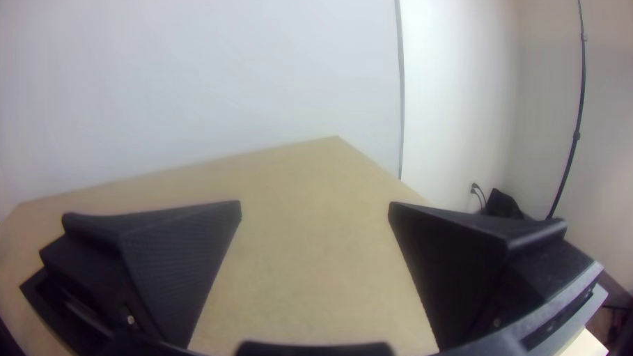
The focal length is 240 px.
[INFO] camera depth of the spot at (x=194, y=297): 0.07 meters
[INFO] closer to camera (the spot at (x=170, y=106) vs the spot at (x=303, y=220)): the spot at (x=303, y=220)
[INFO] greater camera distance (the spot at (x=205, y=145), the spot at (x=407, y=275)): the spot at (x=205, y=145)
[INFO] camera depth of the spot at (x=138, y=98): 0.49 meters
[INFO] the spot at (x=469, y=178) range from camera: 1.09 meters
